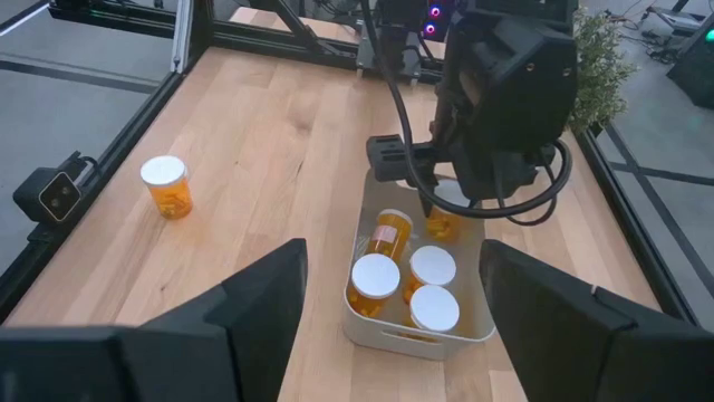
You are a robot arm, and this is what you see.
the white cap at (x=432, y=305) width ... 5 centimeters
